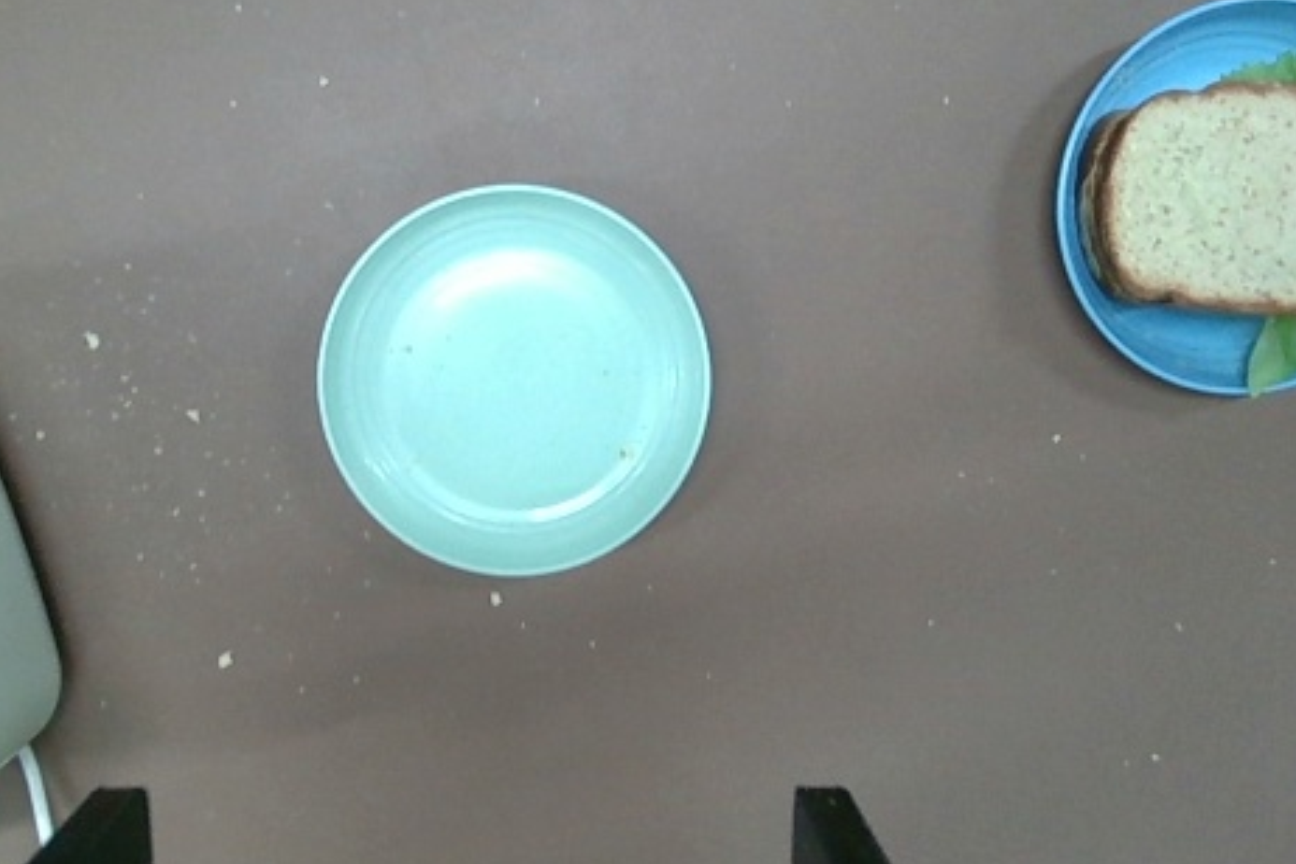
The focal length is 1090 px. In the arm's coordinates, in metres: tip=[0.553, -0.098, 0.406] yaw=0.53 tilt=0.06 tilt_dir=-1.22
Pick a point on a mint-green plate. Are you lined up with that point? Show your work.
Mint-green plate: pixel (514, 360)
Where the gripper would land: (533, 404)
Error right in the image ≈ -0.009 m
Error up in the image ≈ 0.024 m
Image right, in the arm's axes = (cos(yaw), sin(yaw)) = (cos(0.53), sin(0.53)) = (0.863, 0.506)
Image up, in the arm's axes = (-sin(yaw), cos(yaw)) = (-0.506, 0.863)
Move = error right × image right + error up × image up = -0.009 × (0.863, 0.506) + 0.024 × (-0.506, 0.863) = (-0.020, 0.016) m
Target = tip + move = (0.553, -0.098) + (-0.020, 0.016) = (0.533, -0.082) m
Length of the move = √((-0.020)² + 0.016²) = 0.026 m
Lined up (within 0.02 m)? 0.026 ≥ 0.02, so no
